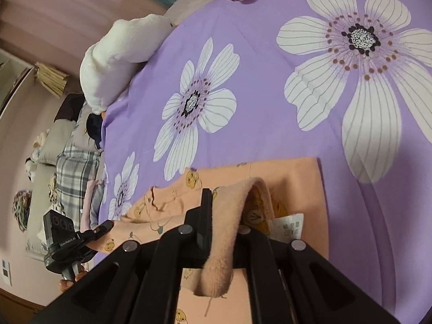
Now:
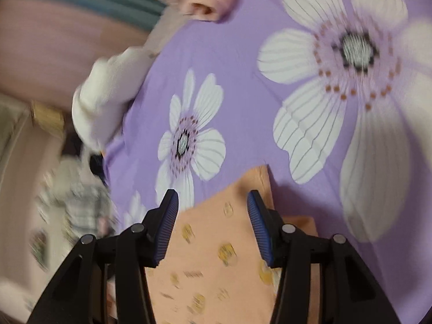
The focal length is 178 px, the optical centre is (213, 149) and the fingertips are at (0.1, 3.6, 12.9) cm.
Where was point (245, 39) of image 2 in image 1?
[267, 19]
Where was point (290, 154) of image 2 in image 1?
[298, 107]
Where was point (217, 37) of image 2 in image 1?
[241, 14]
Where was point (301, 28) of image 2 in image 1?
[318, 17]
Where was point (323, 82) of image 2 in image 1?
[331, 56]
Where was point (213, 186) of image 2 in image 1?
[218, 136]
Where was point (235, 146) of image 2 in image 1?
[247, 102]
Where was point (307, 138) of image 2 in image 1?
[314, 95]
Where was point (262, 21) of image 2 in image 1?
[285, 7]
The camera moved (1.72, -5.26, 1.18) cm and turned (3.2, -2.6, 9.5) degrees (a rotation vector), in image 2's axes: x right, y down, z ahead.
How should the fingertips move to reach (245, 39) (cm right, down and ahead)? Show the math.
In image 1: (267, 19)
Lens distortion: too large to triangulate
Depth ≈ 22.1 cm
Right of the camera ≈ 4.6 cm
Down from the camera ≈ -16.0 cm
Offset = (right, down, depth) - fingertips = (4.6, -16.0, 22.1) - (0.1, 3.6, 12.9) = (4.5, -19.6, 9.2) cm
Would closing now pinch that exact spot? no
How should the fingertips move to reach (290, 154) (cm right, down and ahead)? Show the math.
In image 1: (298, 107)
Lens distortion: too large to triangulate
Depth ≈ 14.9 cm
Right of the camera ≈ 6.8 cm
Down from the camera ≈ 0.5 cm
Offset = (right, down, depth) - fingertips = (6.8, 0.5, 14.9) - (0.1, 3.6, 12.9) = (6.7, -3.1, 2.0) cm
Would closing now pinch that exact spot? no
